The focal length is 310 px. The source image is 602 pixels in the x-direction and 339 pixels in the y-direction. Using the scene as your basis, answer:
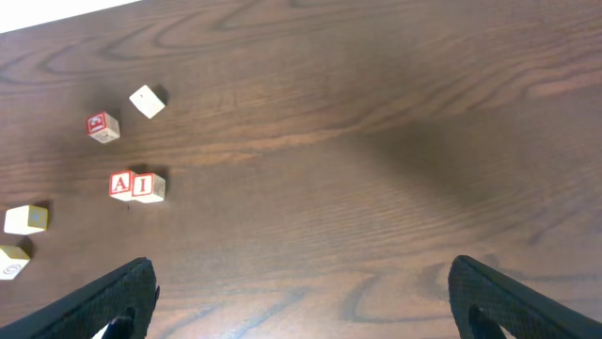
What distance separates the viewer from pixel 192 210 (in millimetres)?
405

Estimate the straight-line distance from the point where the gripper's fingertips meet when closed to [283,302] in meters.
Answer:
0.288

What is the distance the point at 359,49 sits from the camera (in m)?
0.460

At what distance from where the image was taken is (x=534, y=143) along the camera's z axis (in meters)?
0.384

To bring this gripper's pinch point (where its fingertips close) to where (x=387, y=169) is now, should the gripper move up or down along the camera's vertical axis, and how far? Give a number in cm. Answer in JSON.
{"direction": "up", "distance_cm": 3.4}

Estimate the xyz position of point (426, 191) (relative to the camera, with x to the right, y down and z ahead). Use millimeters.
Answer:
(160, 29, 379)

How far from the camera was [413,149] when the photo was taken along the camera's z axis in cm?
39.9

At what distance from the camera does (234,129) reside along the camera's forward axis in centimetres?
43.8

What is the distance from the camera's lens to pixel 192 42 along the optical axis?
502 mm

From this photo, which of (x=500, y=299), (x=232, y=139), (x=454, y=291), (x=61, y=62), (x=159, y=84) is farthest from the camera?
(x=61, y=62)

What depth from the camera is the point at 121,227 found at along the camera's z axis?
0.408m

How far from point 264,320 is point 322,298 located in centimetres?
7.1

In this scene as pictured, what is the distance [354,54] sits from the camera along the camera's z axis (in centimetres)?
45.9

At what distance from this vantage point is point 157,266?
38.6 centimetres

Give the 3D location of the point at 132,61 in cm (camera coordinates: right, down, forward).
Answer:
(-27.5, -17.6, 50.3)

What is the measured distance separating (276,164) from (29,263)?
356mm

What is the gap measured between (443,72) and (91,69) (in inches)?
21.98

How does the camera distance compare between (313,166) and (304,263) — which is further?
(313,166)

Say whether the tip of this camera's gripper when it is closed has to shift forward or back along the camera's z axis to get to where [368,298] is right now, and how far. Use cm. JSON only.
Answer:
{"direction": "forward", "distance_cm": 25.2}

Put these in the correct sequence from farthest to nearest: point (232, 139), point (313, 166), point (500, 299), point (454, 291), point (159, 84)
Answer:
1. point (159, 84)
2. point (232, 139)
3. point (313, 166)
4. point (454, 291)
5. point (500, 299)

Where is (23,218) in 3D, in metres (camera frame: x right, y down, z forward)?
(-0.358, 0.066, 0.395)

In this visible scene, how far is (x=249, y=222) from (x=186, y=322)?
13.7 cm

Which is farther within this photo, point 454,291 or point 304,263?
point 304,263

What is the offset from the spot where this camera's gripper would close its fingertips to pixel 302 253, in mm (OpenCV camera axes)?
(5, 69, 277)

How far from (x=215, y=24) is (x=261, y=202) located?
1.051ft

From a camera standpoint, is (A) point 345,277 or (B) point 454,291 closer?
(B) point 454,291

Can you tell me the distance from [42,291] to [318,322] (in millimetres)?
356
